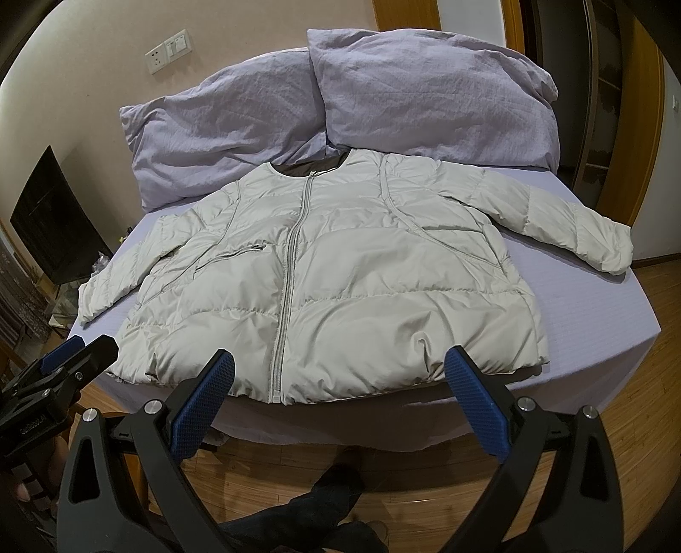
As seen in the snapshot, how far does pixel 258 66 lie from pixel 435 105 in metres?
0.412

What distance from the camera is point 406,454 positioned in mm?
739

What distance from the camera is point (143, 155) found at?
21.70 inches

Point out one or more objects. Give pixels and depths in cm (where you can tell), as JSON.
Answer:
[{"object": "pale grey puffer jacket", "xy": [341, 277], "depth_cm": 27.5}, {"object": "wooden floor", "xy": [630, 426]}]

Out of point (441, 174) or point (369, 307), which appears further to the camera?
point (441, 174)

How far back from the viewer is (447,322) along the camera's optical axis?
0.693 ft

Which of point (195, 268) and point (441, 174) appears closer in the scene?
point (195, 268)

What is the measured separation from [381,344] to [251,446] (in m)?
0.984

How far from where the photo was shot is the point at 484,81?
1.272ft

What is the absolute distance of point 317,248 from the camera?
30.9 centimetres

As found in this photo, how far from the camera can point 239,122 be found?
522mm

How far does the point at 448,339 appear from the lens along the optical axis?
0.653 ft

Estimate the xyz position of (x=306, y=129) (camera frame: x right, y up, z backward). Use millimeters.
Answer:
(-83, 357, -566)

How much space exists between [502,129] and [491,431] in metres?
0.620

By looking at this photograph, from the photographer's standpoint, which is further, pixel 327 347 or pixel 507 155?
pixel 507 155

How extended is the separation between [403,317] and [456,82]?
0.511 m

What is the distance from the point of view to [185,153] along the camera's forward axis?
550mm

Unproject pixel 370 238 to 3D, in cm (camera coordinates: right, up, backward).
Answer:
(3.5, 4.5, -30.5)
